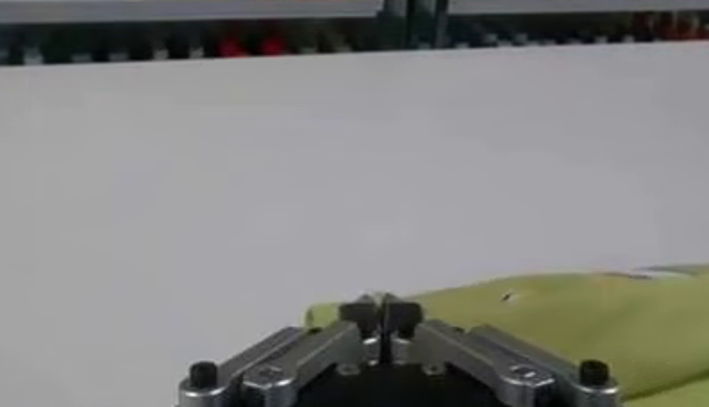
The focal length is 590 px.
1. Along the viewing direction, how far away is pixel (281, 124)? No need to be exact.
Roughly 43 cm.
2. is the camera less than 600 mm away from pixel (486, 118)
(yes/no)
Yes.
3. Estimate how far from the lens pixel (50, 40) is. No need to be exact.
Roughly 111 cm.
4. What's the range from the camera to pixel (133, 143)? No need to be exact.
Roughly 39 cm.
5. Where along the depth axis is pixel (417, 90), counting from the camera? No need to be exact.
Roughly 49 cm.
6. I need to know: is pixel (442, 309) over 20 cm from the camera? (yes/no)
Yes.
